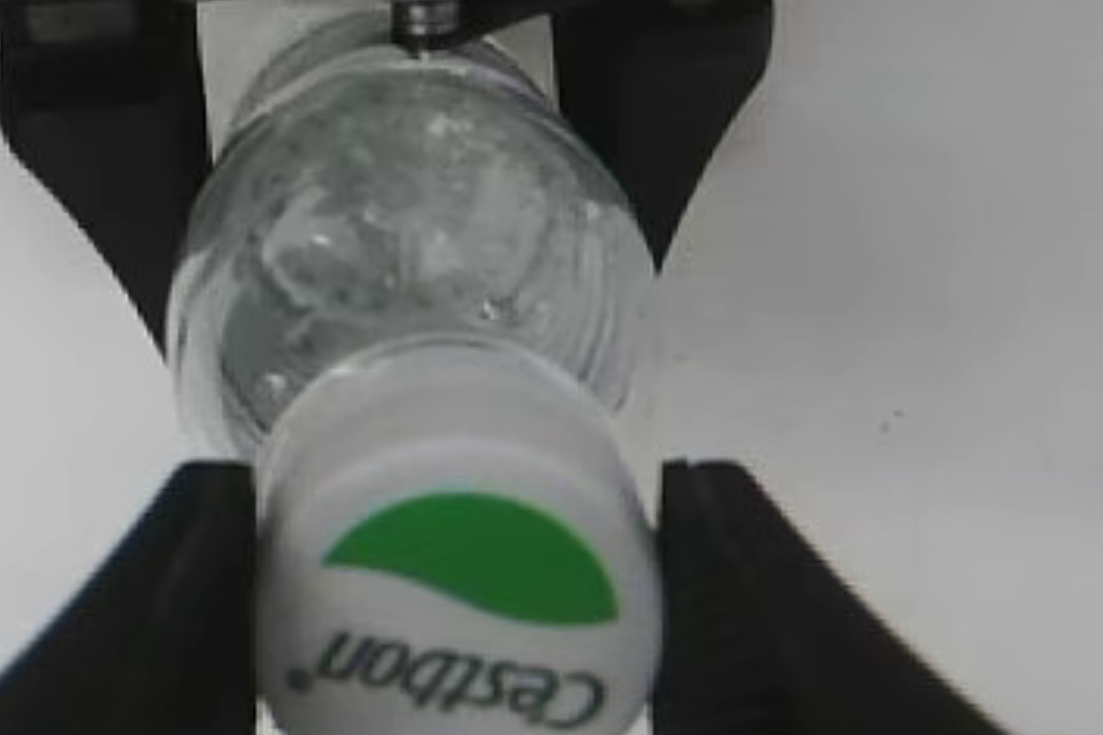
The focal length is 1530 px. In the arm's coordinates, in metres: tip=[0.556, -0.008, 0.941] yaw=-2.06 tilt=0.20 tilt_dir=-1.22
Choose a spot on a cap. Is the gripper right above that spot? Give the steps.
Cap: pixel (454, 630)
Where the gripper would land: (462, 583)
Offset right in the picture ≈ -0.002 m
Offset up in the picture ≈ 0.002 m
Picture right, in the arm's axes = (cos(yaw), sin(yaw)) = (cos(-2.06), sin(-2.06)) = (-0.470, -0.883)
Picture up, in the arm's axes = (-sin(yaw), cos(yaw)) = (0.883, -0.470)
Move = offset right × picture right + offset up × picture up = -0.002 × (-0.470, -0.883) + 0.002 × (0.883, -0.470) = (0.003, 0.001) m
Goal = tip + move = (0.556, -0.008) + (0.003, 0.001) = (0.559, -0.007) m
Length of the move = √(0.003² + 0.001²) = 0.003 m
Lined up (within 0.02 m)? 0.003 < 0.02, so yes
